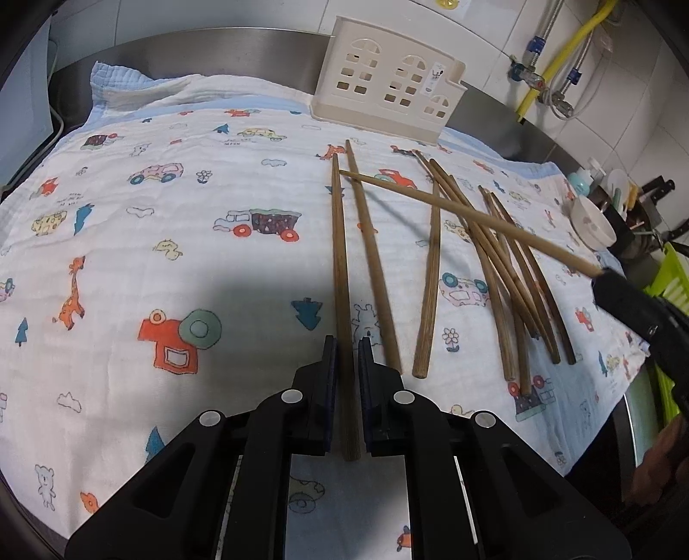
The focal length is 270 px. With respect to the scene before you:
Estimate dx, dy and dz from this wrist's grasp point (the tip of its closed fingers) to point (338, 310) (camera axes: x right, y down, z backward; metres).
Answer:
(-0.004, -0.018, -0.010)

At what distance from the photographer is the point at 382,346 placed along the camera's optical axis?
13.6cm

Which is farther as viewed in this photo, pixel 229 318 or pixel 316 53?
pixel 316 53

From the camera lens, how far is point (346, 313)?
14.0 centimetres

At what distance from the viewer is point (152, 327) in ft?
0.338

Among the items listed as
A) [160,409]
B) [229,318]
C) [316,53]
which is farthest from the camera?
[316,53]

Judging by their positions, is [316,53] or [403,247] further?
[316,53]

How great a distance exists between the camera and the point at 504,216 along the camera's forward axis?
281 millimetres

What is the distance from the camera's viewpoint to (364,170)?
0.775ft

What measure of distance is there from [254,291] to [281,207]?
7.0 cm

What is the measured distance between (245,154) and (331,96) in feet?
0.483

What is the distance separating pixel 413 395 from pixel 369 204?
0.521 feet

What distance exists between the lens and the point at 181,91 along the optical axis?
243 millimetres

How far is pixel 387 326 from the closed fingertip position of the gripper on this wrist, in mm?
28

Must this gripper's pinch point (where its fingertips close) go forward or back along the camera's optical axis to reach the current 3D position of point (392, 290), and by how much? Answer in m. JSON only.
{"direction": "forward", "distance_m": 0.030}

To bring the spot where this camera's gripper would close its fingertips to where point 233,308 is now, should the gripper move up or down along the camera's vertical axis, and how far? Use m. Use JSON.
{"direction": "up", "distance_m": 0.020}

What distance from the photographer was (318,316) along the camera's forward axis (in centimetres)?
13.6

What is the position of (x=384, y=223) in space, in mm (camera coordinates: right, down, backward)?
(28, -41, -196)

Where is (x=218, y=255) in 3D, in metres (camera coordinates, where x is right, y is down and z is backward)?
(-0.074, -0.013, -0.139)

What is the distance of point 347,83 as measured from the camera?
0.255 metres

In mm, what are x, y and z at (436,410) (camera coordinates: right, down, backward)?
(27, 41, -72)

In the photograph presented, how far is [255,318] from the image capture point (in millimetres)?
125

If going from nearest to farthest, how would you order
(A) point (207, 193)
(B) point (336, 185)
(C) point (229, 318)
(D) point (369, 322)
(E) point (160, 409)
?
(E) point (160, 409) → (C) point (229, 318) → (D) point (369, 322) → (A) point (207, 193) → (B) point (336, 185)

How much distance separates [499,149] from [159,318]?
661 millimetres

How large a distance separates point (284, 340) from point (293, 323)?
0.010 metres

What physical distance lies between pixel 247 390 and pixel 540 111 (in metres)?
0.751

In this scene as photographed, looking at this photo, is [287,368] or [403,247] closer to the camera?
[287,368]
